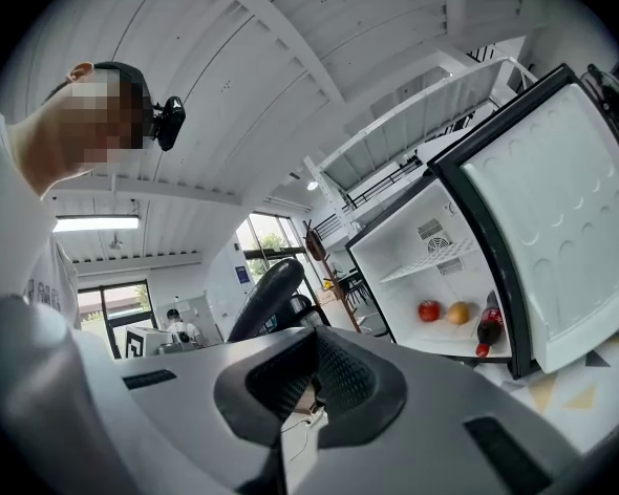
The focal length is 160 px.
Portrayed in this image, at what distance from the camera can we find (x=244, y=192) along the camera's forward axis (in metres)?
2.227

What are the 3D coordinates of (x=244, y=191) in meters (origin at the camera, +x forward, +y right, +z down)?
(2.229, -0.972, -0.841)

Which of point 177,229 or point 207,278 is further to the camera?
point 207,278

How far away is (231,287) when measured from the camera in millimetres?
3378

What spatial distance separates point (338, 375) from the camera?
7.6 cm

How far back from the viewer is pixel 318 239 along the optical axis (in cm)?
135.0

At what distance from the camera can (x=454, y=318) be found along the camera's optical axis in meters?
0.360

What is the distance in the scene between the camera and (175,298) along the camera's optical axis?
2.144 meters

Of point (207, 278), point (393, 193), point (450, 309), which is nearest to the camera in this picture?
point (450, 309)

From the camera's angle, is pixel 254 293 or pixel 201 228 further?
pixel 201 228

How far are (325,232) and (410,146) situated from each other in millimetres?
5925

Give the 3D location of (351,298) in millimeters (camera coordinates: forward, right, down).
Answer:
(3458, 967, 1169)

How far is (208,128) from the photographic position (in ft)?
3.887

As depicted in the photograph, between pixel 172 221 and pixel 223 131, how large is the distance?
159.9 centimetres

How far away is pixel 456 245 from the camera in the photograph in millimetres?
342

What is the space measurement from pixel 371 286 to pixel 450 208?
362mm

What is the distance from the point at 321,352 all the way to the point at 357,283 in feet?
11.716

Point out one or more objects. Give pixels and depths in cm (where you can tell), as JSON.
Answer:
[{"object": "fridge", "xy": [421, 262]}, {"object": "eggplant", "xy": [265, 294], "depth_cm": 18.0}]
